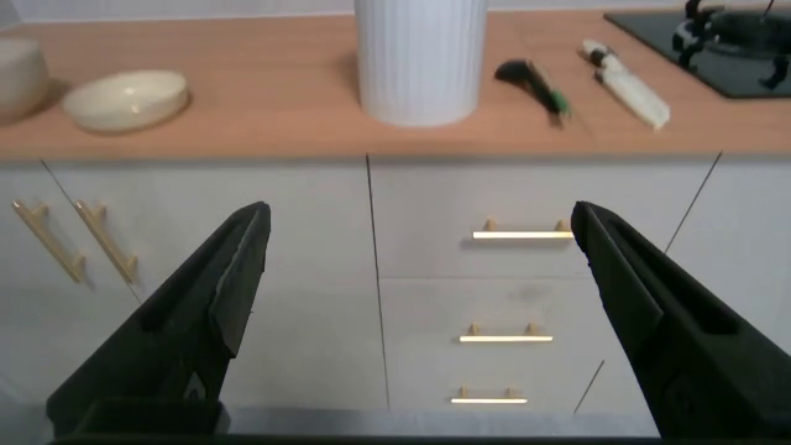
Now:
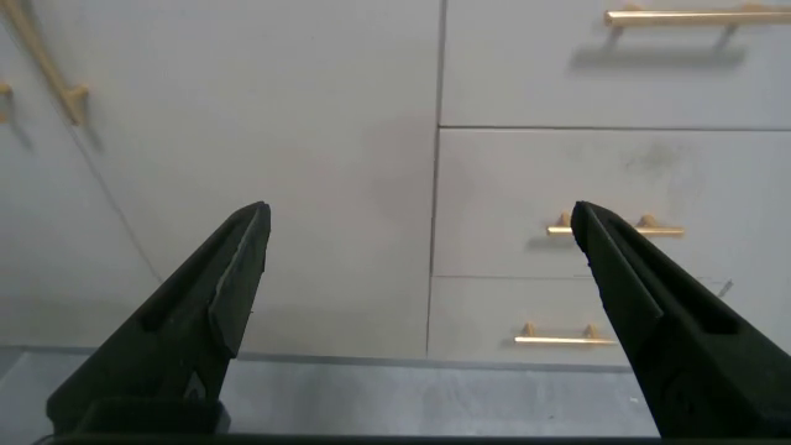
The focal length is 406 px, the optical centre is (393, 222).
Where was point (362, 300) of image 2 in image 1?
[336, 372]
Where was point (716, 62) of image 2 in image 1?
[551, 248]
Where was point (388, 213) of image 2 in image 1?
[348, 323]
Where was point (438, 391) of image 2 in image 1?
[400, 430]
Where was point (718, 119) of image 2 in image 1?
[563, 274]
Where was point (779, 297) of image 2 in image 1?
hidden
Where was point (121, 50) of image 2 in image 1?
[161, 241]
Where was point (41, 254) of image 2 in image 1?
[93, 344]
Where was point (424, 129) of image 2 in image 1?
[366, 281]
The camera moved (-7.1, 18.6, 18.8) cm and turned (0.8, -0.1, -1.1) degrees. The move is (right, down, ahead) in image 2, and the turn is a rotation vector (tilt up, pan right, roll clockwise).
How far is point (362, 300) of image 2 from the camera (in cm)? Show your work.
In image 1: (336, 372)
Lens distortion: small
With the camera's turn undone = (336, 372) rotated by (-0.8, 0.1, 1.1) degrees = (333, 377)
Shift in y = 377 - 300 = 77 px
Pixels from centre = 377 - 222 = 155 px
Depth = (focal length * move down - pixels from centre * move ahead) / shift = (406 * 18.6 - 155 * 18.8) / 77 = (7551.6 - 2914) / 77 = 4637.6 / 77 = 60.2 cm
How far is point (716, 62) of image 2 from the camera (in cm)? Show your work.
In image 1: (551, 248)
Lens distortion: small
With the camera's turn undone = (551, 248) rotated by (-0.8, 0.1, 1.1) degrees = (551, 257)
Shift in y = 257 - 62 = 195 px
Pixels from centre = 257 - 222 = 35 px
Depth = (focal length * move down - pixels from centre * move ahead) / shift = (406 * 18.6 - 35 * 18.8) / 195 = (7551.6 - 658) / 195 = 6893.6 / 195 = 35.4 cm
